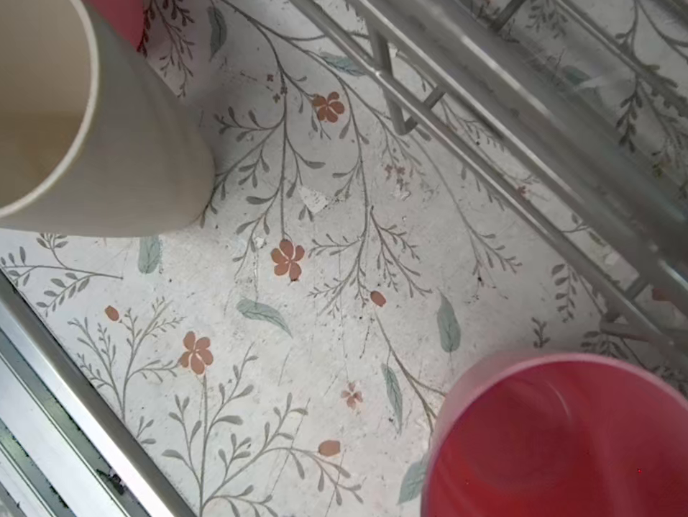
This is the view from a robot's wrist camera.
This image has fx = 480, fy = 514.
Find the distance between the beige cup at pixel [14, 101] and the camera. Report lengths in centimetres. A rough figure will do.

~21 cm

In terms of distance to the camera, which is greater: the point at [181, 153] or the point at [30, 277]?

the point at [30, 277]

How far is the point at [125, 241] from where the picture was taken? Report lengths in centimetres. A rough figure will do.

~26 cm

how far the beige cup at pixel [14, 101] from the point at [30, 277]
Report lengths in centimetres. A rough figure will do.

~10 cm

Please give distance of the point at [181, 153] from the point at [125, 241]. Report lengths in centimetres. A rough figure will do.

~8 cm

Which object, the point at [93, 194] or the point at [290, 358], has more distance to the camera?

the point at [290, 358]

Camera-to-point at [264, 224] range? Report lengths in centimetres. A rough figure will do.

~25 cm

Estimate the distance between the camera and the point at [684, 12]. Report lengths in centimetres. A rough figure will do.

~21 cm

